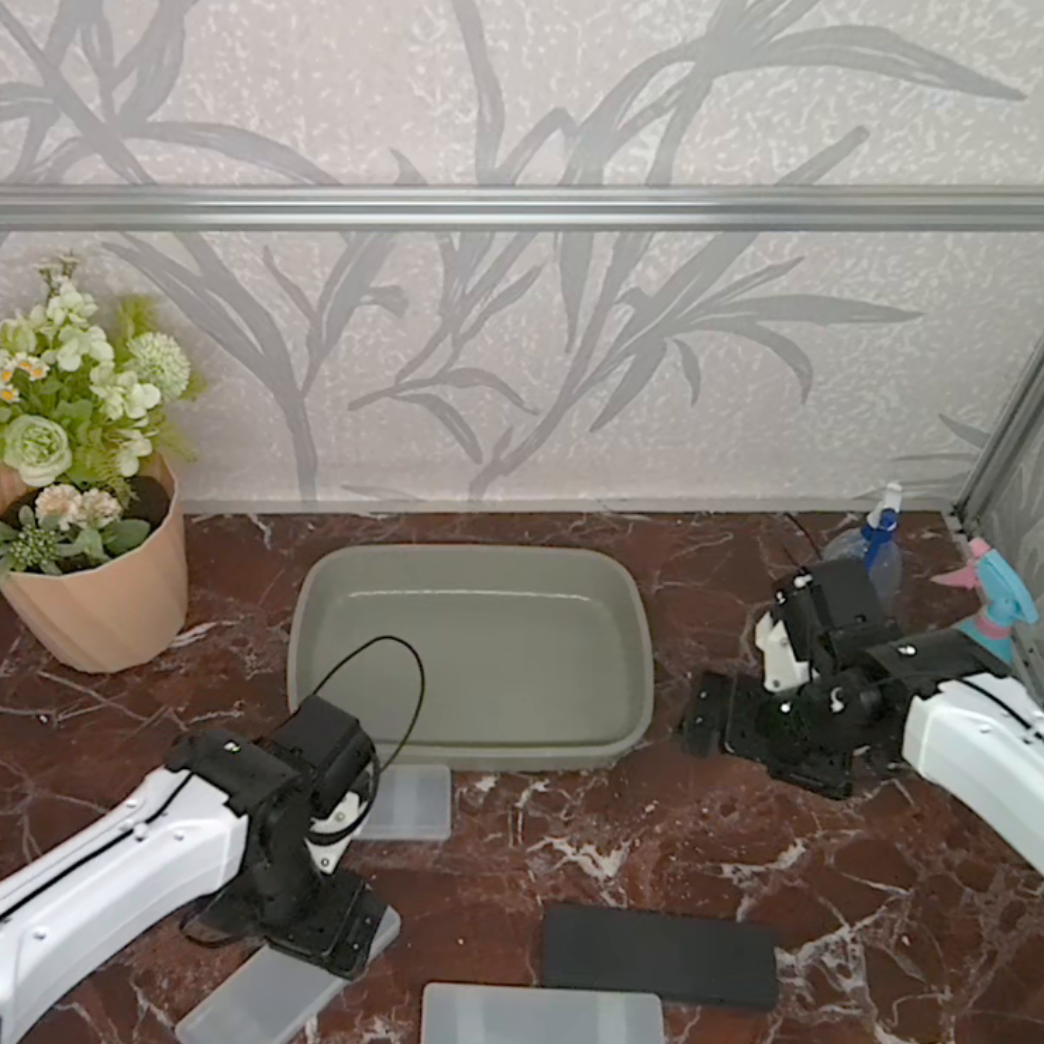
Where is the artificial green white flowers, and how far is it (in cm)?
(68, 406), 91.9 cm
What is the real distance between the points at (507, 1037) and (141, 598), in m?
0.501
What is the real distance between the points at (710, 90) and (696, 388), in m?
0.327
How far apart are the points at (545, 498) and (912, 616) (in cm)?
43.0
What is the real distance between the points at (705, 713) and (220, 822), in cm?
40.4
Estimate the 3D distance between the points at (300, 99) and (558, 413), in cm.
43.9
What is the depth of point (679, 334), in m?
1.104
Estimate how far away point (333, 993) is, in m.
0.863
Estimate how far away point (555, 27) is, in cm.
86.6
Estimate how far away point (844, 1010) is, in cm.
86.8
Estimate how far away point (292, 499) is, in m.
1.271
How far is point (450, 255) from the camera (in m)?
1.029
